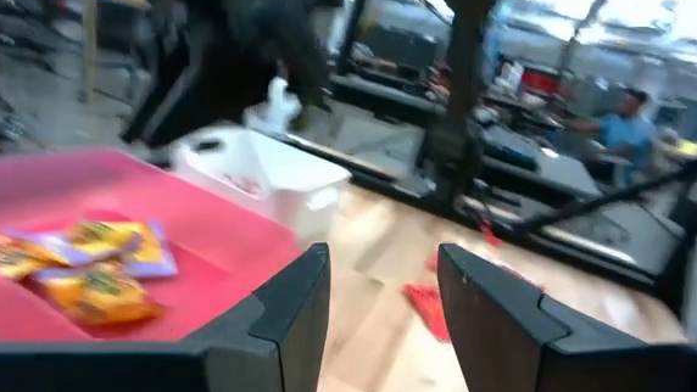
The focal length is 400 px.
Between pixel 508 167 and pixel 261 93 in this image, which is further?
pixel 508 167

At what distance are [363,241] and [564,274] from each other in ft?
1.023

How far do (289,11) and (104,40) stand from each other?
4.597 m

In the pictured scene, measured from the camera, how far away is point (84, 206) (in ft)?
1.376

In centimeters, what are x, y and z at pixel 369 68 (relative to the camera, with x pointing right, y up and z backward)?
(6.6, 40.0, -123.4)

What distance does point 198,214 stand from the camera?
39.0 cm

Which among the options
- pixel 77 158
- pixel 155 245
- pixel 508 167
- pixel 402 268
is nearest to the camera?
pixel 155 245

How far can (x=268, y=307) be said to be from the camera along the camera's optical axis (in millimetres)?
69

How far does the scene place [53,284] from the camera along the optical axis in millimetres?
273

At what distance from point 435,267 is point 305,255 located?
1.421 ft

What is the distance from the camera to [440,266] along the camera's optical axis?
0.103m

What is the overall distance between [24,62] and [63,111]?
117.9cm

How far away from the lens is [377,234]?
21.85 inches

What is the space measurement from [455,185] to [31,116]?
11.684 feet

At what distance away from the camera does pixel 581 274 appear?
1.966ft

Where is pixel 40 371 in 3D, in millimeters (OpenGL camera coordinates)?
(-28, -16, -36)

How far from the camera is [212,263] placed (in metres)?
0.390

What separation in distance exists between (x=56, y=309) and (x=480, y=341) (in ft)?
1.058

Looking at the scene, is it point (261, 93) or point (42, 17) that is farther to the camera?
point (42, 17)

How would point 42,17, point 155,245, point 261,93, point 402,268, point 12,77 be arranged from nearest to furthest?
point 261,93, point 155,245, point 402,268, point 12,77, point 42,17

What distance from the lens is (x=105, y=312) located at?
0.267 m

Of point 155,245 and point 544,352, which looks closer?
point 544,352

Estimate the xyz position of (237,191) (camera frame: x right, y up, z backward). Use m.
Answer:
(-0.121, 0.005, -0.428)
